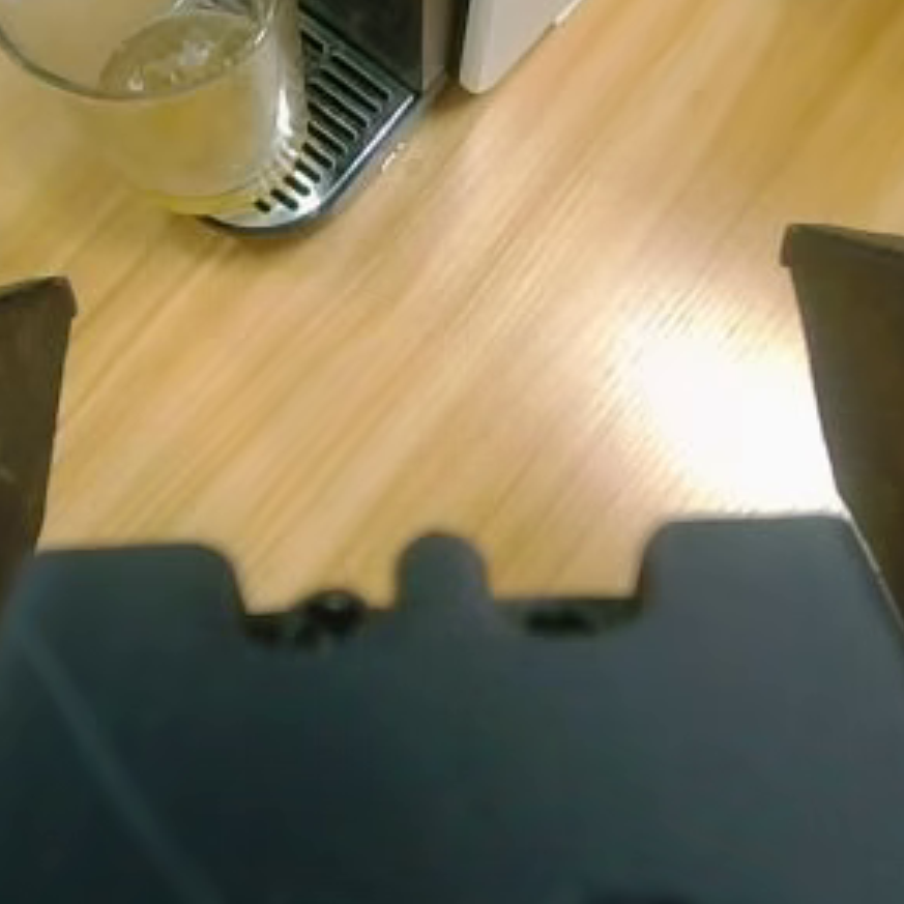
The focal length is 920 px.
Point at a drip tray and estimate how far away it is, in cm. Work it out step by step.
Location: (355, 104)
Endpoints: (282, 232), (363, 54)
Apparent span = √((363 - 282)² + (232 - 54)²) = 196 px
Actual span ≈ 6.6 cm
Depth = focal length · actual span / apparent span = 920 · 6.6 / 196 = 31.0 cm
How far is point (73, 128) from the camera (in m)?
0.315
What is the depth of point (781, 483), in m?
0.300
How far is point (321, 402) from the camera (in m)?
0.299
